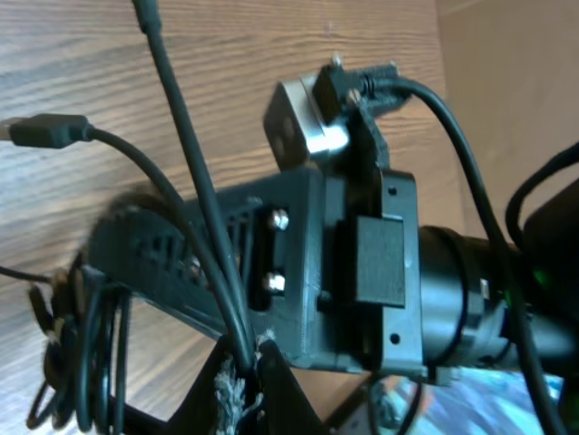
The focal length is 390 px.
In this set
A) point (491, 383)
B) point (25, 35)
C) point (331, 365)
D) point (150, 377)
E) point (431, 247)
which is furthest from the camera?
point (491, 383)

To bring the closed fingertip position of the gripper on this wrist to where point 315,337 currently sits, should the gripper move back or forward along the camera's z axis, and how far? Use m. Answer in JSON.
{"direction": "forward", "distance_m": 0.027}

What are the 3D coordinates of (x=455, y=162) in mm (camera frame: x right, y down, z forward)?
(334, -112, 829)

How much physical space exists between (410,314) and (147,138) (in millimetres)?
296

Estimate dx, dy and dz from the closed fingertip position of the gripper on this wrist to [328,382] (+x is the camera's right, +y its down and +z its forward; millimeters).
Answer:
(61, 188, 438)

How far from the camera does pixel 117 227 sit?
0.129 metres

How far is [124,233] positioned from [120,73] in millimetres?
253

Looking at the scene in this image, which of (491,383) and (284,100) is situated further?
(491,383)

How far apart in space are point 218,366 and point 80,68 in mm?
314

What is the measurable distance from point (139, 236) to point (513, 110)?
0.780 meters

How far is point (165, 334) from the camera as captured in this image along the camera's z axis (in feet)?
1.172

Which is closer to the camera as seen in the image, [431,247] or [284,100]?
[431,247]

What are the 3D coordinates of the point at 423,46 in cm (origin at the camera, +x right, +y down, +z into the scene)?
(24.1, -30.9, 73.1)

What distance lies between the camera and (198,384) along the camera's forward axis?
6.7 cm

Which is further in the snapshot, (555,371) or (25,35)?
(25,35)

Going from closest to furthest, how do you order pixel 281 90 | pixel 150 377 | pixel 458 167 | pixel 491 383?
pixel 281 90 → pixel 150 377 → pixel 458 167 → pixel 491 383

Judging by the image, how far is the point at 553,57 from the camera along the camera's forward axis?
676 millimetres

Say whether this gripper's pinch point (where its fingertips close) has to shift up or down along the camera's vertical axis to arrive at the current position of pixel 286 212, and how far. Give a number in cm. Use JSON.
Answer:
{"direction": "up", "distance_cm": 3.6}

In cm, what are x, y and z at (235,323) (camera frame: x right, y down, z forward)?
(-1.2, 2.4, 8.7)

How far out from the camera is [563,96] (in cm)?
68.2

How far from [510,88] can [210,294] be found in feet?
2.539

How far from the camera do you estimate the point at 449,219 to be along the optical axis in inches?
31.64

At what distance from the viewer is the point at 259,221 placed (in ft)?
0.441

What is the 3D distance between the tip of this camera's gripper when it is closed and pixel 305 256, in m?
0.040

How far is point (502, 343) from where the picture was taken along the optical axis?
0.511 feet

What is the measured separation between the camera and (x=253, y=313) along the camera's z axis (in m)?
0.122

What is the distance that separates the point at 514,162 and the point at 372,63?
351 mm
